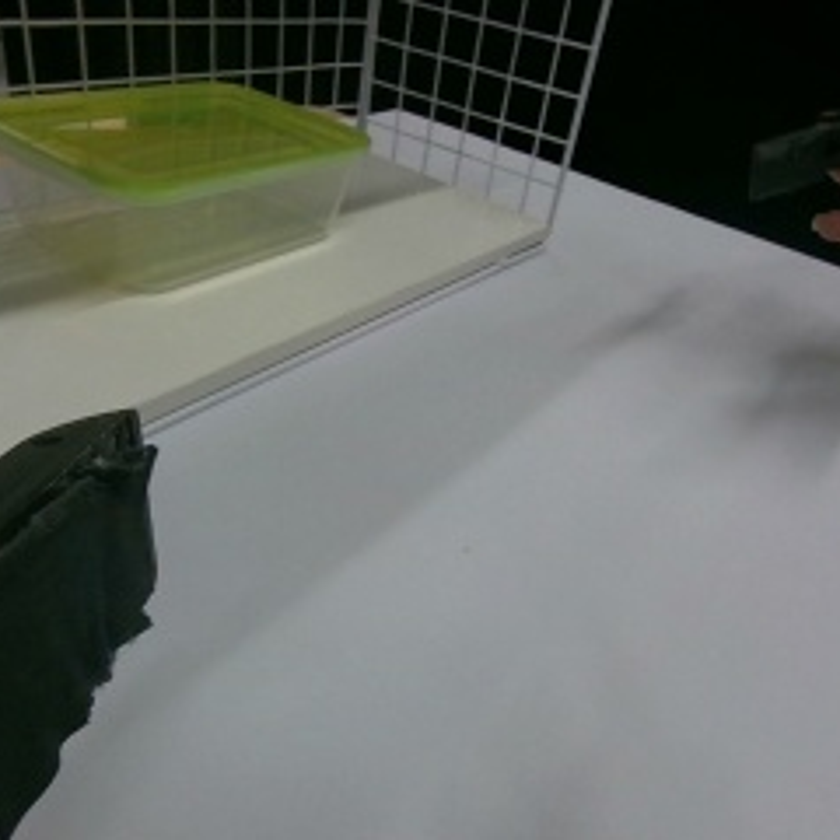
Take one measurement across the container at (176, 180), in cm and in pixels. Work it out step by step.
Real span ≈ 14.7 cm
Opposite edges: (11, 199), (349, 172)
Apparent span = √((349 − 11)² + (199 − 172)²) = 339 px
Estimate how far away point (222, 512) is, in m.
0.236
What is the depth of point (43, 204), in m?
0.309
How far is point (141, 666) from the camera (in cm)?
18.7
